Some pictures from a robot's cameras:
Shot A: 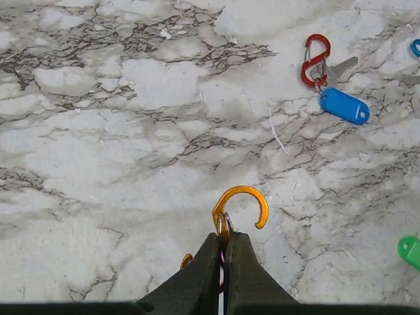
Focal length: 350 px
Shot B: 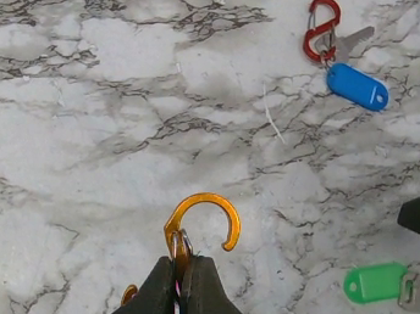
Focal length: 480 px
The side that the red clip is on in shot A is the right.
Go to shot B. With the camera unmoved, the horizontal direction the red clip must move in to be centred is left.
